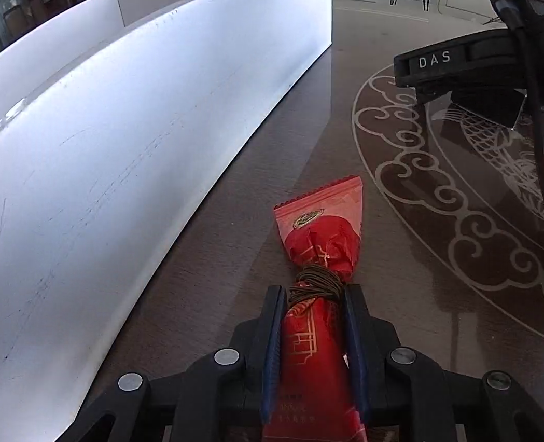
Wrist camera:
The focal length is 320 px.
I want to know how far the dark table at (296, 114) is from the camera.
8.7 inches

I want to know how far the red snack packet at (323, 239) is from the camera.
4.8 inches

I want to know how far the long white panel at (110, 145) is from the camera.
4.1 inches

I want to know how far point (309, 371) is from the camera.
3.4 inches

I want to know how far point (337, 247) is from the camera.
4.8 inches

